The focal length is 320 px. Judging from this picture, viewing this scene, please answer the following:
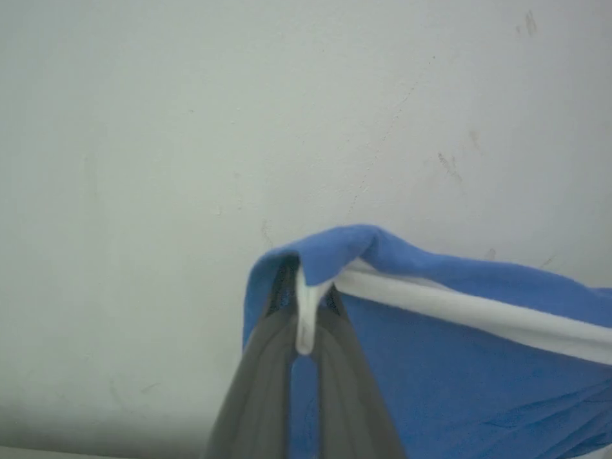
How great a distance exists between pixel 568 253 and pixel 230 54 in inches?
12.72

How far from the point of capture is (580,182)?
256 mm

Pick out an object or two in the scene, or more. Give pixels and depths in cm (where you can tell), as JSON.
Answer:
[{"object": "garment", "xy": [471, 383]}, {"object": "pale wall", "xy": [97, 126], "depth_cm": 21.0}]

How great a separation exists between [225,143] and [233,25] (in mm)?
74

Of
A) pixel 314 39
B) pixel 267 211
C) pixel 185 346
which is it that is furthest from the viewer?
pixel 185 346

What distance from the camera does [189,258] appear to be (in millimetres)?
255

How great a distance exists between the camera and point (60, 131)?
0.208 metres

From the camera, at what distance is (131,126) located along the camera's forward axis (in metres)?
0.212

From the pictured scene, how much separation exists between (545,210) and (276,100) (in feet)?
0.781

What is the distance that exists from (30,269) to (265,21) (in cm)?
25.8

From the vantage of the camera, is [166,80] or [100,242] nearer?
[166,80]

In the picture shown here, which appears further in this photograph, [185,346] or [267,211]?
[185,346]

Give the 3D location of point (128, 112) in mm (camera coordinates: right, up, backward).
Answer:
(-119, 78, -209)

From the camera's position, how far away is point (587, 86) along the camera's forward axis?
0.232 m

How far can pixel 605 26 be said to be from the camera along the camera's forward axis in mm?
220

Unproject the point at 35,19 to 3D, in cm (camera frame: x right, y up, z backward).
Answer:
(-16.9, 13.1, -18.8)

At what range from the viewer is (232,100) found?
8.26 inches

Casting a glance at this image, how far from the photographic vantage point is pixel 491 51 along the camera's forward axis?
0.218 meters
